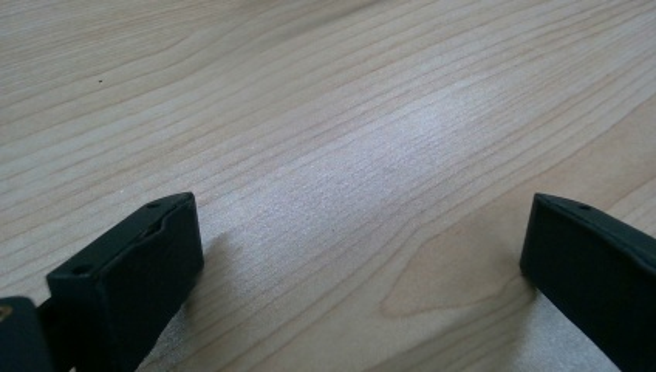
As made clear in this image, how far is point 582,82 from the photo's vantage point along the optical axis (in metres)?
0.129

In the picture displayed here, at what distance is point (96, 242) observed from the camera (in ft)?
0.206

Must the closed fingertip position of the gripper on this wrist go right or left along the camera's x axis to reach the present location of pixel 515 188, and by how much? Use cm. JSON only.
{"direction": "right", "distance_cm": 5.1}

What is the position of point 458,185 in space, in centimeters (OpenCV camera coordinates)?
(4.3, 0.0, 10.9)

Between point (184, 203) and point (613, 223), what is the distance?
0.302ft

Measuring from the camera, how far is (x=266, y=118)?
0.394 feet

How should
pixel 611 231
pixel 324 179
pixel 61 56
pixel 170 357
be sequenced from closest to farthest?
pixel 611 231 < pixel 170 357 < pixel 324 179 < pixel 61 56

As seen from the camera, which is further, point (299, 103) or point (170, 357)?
point (299, 103)

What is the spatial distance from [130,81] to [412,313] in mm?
129

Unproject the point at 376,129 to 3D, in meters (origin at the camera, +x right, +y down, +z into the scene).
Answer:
(0.018, -0.020, 0.119)

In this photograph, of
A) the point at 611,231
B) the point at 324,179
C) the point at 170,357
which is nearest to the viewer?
the point at 611,231

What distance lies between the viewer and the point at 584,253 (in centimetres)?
6.8

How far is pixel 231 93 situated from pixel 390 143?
0.203ft

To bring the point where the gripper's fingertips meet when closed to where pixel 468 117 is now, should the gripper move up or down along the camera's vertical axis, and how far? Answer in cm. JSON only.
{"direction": "up", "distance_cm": 3.1}

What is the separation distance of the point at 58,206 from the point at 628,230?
14.9cm

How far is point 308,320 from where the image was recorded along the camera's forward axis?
9.0 cm

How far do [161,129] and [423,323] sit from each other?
0.346ft

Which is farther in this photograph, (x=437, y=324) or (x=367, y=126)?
(x=367, y=126)

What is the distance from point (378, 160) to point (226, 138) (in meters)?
0.053

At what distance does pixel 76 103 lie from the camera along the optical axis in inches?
4.84

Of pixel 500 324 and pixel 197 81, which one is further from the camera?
pixel 197 81

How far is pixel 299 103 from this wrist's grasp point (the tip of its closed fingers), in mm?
44

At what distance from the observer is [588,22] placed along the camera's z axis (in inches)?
5.70

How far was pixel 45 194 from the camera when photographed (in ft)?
0.349

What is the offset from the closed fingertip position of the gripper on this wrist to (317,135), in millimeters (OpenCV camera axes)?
(-14, -24, 5)

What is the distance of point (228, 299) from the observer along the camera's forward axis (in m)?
0.092

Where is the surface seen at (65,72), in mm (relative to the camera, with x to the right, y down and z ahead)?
(-102, -44, 130)
